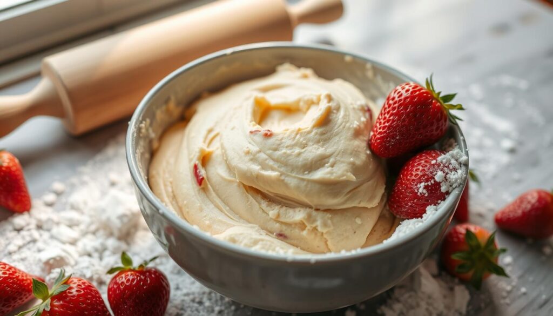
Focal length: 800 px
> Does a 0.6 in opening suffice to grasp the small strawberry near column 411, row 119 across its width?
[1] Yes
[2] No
2
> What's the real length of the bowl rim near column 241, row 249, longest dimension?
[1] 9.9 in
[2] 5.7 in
2
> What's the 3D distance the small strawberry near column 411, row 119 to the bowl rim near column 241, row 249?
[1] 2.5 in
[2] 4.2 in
2
